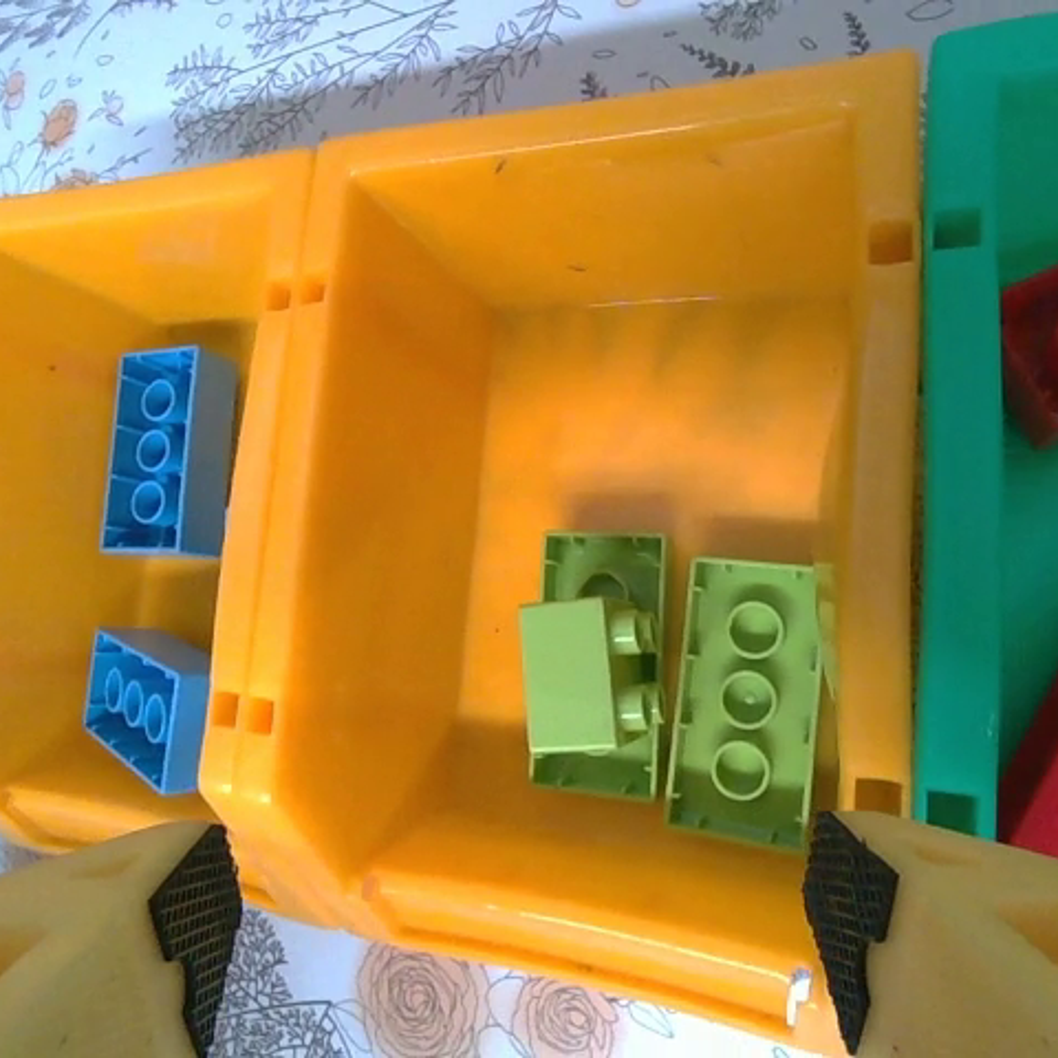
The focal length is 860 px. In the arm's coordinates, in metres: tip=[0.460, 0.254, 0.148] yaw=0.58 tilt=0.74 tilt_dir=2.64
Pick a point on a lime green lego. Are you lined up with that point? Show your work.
Lime green lego: pixel (752, 673)
Where the gripper would land, going straight down: (717, 772)
Offset right in the picture ~ 0.010 m
Offset up in the picture ~ 0.022 m
Picture right, in the arm's axes = (cos(yaw), sin(yaw)) = (cos(0.58), sin(0.58)) = (0.836, 0.548)
Picture up, in the arm's axes = (-sin(yaw), cos(yaw)) = (-0.548, 0.836)
Move = offset right * picture right + offset up * picture up = 0.010 * (0.836, 0.548) + 0.022 * (-0.548, 0.836) = (-0.004, 0.024) m
Target = tip + move = (0.460, 0.254) + (-0.004, 0.024) = (0.456, 0.278) m
Distance to move = sqrt((-0.004)**2 + 0.024**2) = 0.024 m
Lined up (within 0.02 m)? 0.024 >= 0.02, so no
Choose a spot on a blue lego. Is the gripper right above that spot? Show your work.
Blue lego: pixel (175, 419)
Where the gripper would land, going straight down: (717, 772)
Offset right in the picture ~ -0.157 m
Offset up in the picture ~ 0.104 m
Picture right, in the arm's axes = (cos(yaw), sin(yaw)) = (cos(0.58), sin(0.58)) = (0.836, 0.548)
Picture up, in the arm's axes = (-sin(yaw), cos(yaw)) = (-0.548, 0.836)
Move = offset right * picture right + offset up * picture up = -0.157 * (0.836, 0.548) + 0.104 * (-0.548, 0.836) = (-0.188, 0.001) m
Target = tip + move = (0.460, 0.254) + (-0.188, 0.001) = (0.272, 0.255) m
Distance to move = sqrt((-0.188)**2 + 0.001**2) = 0.188 m
Lined up (within 0.02 m)? 0.188 >= 0.02, so no
